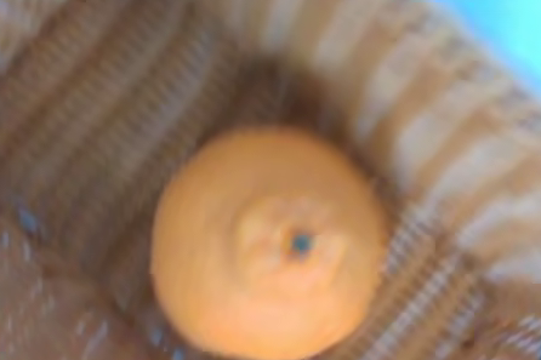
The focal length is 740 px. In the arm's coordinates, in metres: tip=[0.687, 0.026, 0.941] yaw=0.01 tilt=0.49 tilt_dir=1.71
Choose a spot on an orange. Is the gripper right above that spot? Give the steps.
Orange: at (272, 241)
Going straight down, the gripper lands at: (264, 260)
Gap right in the image ≈ 0.003 m
Gap up in the image ≈ 0.006 m
Image right, in the arm's axes = (cos(yaw), sin(yaw)) = (cos(0.01), sin(0.01)) = (1.000, 0.010)
Image up, in the arm's axes = (-sin(yaw), cos(yaw)) = (-0.010, 1.000)
Move = gap right × image right + gap up × image up = 0.003 × (1.000, 0.010) + 0.006 × (-0.010, 1.000) = (0.003, 0.006) m
New position = tip + move = (0.687, 0.026) + (0.003, 0.006) = (0.690, 0.032) m
Distance to move = √(0.003² + 0.006²) = 0.007 m
Lined up (within 0.02 m)? 0.007 < 0.02, so yes
